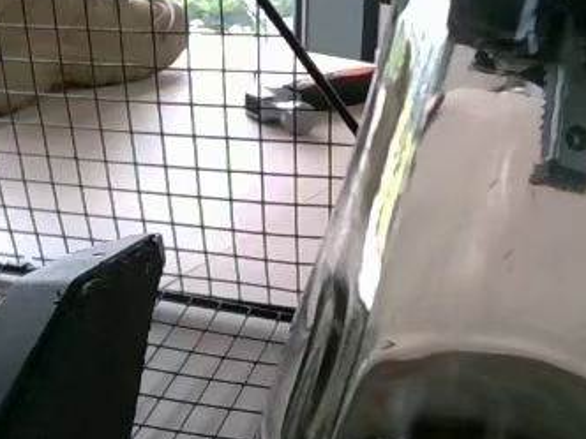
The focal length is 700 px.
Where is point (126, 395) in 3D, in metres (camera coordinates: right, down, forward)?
(-0.019, 0.020, 0.082)

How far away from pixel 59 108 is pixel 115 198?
0.617 ft

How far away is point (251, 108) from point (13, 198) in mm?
190

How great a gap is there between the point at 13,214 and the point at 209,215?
0.330ft

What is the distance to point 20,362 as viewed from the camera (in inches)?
2.55

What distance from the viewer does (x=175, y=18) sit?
2.084ft

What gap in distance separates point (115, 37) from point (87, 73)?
3.8 cm

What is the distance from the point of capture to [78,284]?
0.08m

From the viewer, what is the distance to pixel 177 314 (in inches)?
11.20

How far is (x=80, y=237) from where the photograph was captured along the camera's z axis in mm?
350

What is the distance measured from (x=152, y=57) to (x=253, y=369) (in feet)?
1.40

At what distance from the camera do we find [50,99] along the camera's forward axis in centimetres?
56.1

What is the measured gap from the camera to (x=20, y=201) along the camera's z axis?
384 mm

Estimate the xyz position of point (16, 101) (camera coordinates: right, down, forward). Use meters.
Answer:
(-0.204, -0.088, 0.532)

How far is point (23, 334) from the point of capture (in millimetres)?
68

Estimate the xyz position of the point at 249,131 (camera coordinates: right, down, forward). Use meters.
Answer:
(-0.029, -0.062, 0.491)

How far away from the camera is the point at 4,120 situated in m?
0.52
